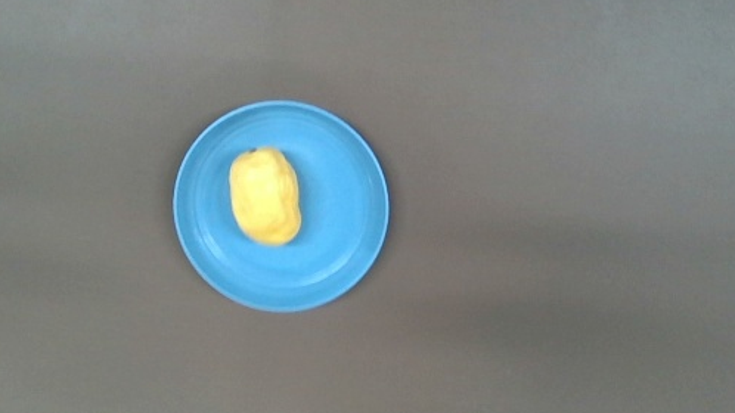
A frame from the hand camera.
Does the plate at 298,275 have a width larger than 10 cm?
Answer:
yes
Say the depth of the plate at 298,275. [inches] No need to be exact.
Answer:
22 in
